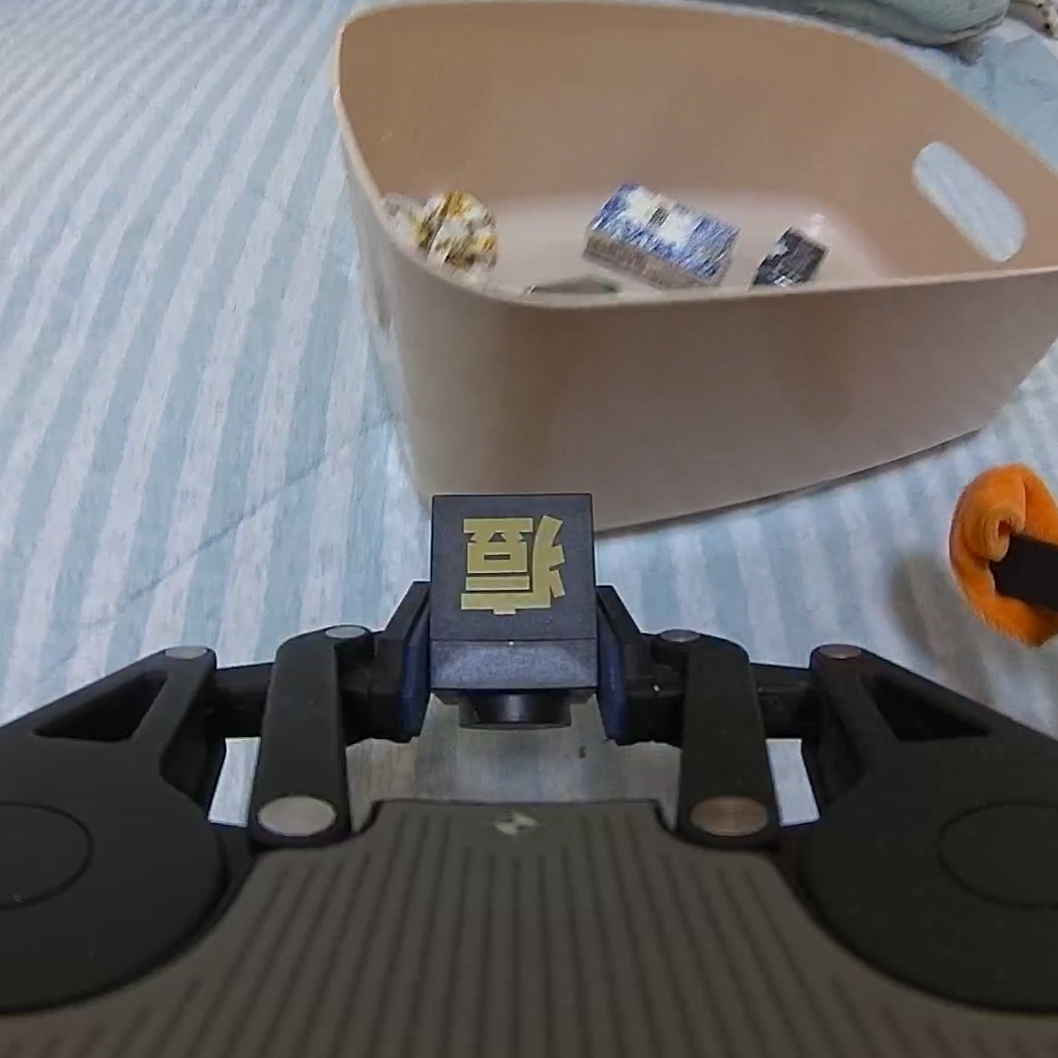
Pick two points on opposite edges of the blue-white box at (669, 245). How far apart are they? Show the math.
Actual size ≈ 6.4 cm
Opposite edges: (596, 215), (725, 269)
Size in the image = √((725 - 596)² + (269 - 215)²) = 140 px
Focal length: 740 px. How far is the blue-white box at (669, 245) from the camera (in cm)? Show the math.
Distance = focal length · actual size / size in the image = 740 · 6.4 / 140 = 33.8 cm
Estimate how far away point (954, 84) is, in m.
0.593
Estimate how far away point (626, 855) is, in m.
0.055
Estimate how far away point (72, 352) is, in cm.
25.7
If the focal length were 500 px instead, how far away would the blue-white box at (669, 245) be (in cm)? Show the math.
Distance = focal length · actual size / size in the image = 500 · 6.4 / 140 = 22.9 cm
